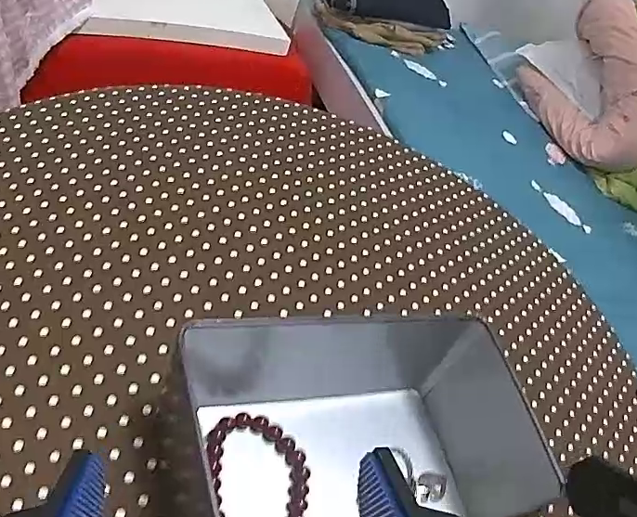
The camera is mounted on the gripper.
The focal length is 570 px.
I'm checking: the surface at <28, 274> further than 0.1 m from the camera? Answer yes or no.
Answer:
Yes.
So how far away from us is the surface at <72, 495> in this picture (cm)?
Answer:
Looks like 9.0 cm.
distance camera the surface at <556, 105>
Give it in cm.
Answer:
It's about 146.8 cm away.
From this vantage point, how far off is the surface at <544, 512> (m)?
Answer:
I'd say 0.280 m.
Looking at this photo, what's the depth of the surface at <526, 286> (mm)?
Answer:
That's 418 mm.
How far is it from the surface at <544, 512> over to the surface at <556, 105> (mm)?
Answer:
Estimated: 1422 mm.
